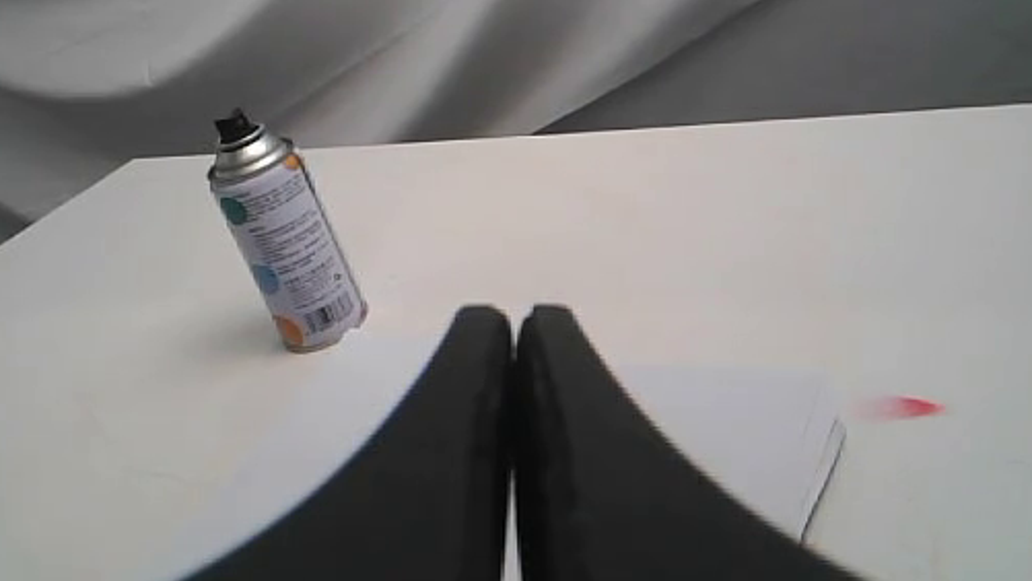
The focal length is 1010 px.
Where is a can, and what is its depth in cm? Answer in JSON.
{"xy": [289, 246], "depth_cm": 64.1}
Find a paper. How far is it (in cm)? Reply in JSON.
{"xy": [746, 435], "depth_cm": 45.8}
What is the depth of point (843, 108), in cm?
99.1
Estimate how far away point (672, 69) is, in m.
1.05
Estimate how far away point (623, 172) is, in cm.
74.5
